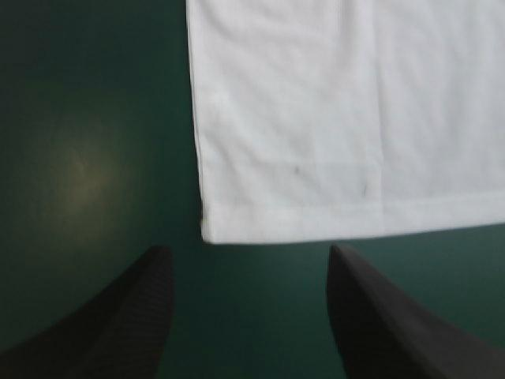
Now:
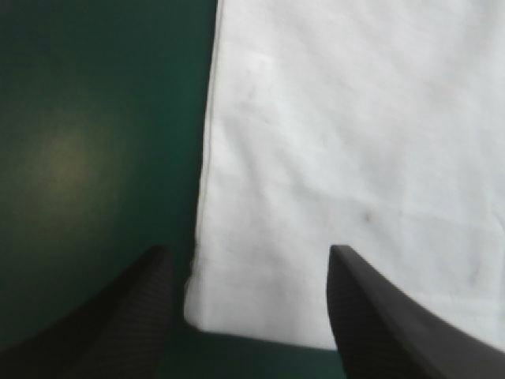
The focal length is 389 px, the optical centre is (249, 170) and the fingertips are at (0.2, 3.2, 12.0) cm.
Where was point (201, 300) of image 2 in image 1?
[210, 229]
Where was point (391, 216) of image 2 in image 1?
[310, 167]
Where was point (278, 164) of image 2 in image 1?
[240, 151]
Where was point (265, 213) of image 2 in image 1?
[238, 179]
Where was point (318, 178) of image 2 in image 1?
[265, 154]
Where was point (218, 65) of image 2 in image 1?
[196, 104]
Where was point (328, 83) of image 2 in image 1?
[261, 100]
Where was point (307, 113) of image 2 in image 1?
[252, 120]
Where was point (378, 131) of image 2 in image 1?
[294, 122]
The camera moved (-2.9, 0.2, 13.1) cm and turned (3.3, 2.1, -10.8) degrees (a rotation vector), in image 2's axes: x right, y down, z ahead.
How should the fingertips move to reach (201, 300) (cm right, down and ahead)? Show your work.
In image 1: (210, 229)
Lens distortion: small
Without the rotation = (210, 229) rotated by (-3.3, -2.1, 10.8) degrees = (182, 242)
Shift in y = 242 − 300 = -58 px
Pixels from centre = 242 − 170 = 72 px
Depth = (focal length × move down − pixels from centre × move ahead) / shift = (389 × 0.2 − 72 × 13.1) / (-58) = (77.8 − 943.2) / (-58) = -865.4 / (-58) = 14.9 cm
Right of the camera = (x − centre x) × depth / focal length = (201 − 249) × 14.9 / 389 = -1.8 cm
Down from the camera = (y − centre y) × depth / focal length = (300 − 170) × 14.9 / 389 = 5.0 cm
From the fingertips = (right, down, depth) − fingertips = (-1.8, 5.0, 14.9) − (0.2, 3.2, 12.0) = (-2.0, 1.8, 2.9) cm
Between the fingers? no
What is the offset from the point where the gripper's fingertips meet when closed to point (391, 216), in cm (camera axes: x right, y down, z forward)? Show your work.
In image 1: (310, 167)
Lens distortion: small
Without the rotation = (310, 167) rotated by (-3.3, -2.1, 10.8) degrees = (293, 199)
Shift in x = 293 − 391 = -98 px
Pixels from centre = 293 − 249 = 44 px
Depth = (focal length × move right − pixels from centre × move ahead) / shift = (389 × (-2.9) − 44 × 13.1) / (-98) = (-1128.1 − 576.4) / (-98) = -1704.5 / (-98) = 17.4 cm
Right of the camera = (x − centre x) × depth / focal length = (391 − 249) × 17.4 / 389 = 6.4 cm
Down from the camera = (y − centre y) × depth / focal length = (216 − 170) × 17.4 / 389 = 2.1 cm
From the fingertips = (right, down, depth) − fingertips = (6.4, 2.1, 17.4) − (0.2, 3.2, 12.0) = (6.2, -1.1, 5.4) cm
Between the fingers? no
